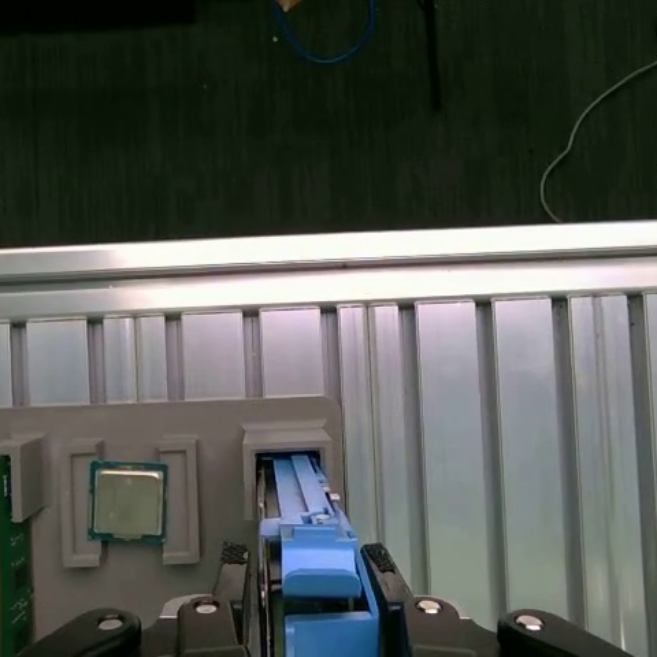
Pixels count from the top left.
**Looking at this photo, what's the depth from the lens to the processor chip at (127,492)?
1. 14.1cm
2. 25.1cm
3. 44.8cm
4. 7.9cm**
2

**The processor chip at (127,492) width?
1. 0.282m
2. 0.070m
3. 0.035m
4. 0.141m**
3

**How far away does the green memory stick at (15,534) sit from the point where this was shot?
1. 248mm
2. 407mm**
1

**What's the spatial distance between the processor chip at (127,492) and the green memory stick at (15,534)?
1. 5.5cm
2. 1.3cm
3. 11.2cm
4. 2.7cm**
1

